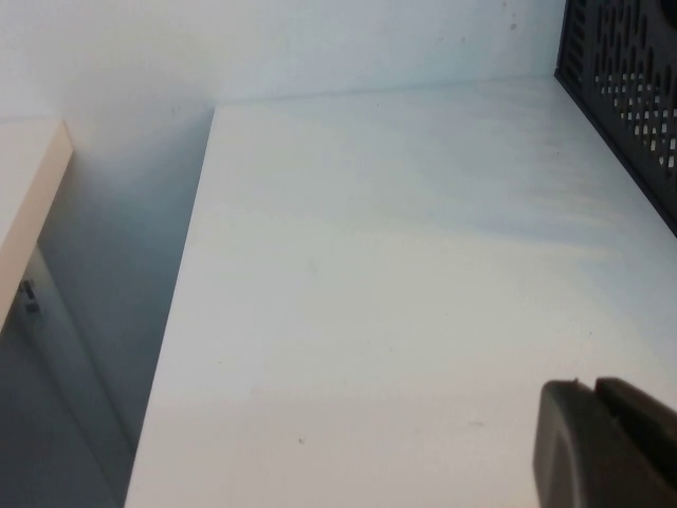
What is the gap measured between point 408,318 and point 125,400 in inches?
22.49

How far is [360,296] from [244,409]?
0.100 metres

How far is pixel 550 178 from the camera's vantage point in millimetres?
472

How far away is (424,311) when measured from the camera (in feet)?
1.205

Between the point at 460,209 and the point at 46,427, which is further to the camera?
the point at 46,427

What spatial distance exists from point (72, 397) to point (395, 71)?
1.630ft

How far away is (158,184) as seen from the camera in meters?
0.626

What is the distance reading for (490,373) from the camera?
33.0 centimetres

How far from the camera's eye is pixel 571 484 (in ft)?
0.266

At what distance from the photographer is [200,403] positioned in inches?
12.64

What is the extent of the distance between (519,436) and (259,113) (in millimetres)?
373

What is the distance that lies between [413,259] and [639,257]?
13.9 cm

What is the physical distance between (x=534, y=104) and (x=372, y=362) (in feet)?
1.082

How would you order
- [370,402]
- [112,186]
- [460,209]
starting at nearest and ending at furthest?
1. [370,402]
2. [460,209]
3. [112,186]

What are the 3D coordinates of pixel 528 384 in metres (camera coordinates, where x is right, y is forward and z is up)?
(0.097, 0.323, -0.062)

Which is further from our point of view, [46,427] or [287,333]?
[46,427]

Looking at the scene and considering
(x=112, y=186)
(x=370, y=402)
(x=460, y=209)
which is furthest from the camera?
(x=112, y=186)

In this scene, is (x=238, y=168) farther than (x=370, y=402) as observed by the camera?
Yes

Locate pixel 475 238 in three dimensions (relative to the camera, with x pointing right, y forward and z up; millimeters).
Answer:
(92, 419, 16)

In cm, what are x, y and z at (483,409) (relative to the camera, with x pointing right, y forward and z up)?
(7.3, 31.3, -7.2)

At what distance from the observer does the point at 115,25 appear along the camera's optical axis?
52.7cm

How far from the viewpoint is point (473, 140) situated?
0.516 meters

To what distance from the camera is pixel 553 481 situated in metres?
0.100
